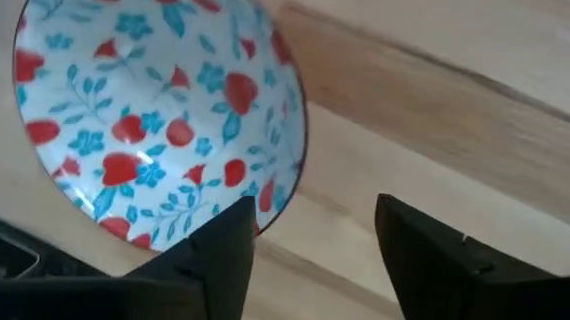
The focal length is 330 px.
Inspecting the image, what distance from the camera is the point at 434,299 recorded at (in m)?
0.07

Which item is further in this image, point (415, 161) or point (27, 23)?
point (415, 161)

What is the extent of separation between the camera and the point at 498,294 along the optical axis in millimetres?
52

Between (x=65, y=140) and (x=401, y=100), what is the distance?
157mm

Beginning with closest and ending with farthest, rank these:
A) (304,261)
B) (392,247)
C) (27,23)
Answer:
(392,247) → (27,23) → (304,261)

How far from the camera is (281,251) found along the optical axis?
0.655 ft

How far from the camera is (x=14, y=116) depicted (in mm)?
212

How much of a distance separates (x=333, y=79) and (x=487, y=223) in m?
0.11

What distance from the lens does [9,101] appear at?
209mm

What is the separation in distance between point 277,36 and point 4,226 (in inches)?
10.57

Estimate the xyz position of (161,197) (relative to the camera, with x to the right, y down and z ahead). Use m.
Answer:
(-0.062, 0.019, 0.164)

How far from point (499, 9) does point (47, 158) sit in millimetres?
204

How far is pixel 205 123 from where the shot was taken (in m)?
0.17

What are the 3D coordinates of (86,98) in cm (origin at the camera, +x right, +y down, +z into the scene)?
(-9.2, -2.9, 14.9)

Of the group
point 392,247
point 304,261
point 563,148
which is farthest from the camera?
point 304,261

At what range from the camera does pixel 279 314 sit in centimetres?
21.9

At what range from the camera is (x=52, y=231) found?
0.24 meters

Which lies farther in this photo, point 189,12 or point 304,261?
point 304,261

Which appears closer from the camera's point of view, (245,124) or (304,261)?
(245,124)

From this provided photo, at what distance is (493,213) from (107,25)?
7.88 inches

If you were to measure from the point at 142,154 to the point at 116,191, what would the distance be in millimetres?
23

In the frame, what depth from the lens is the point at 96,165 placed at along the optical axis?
155mm

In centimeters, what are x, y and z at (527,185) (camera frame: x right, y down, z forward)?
(11.6, 1.2, 15.2)
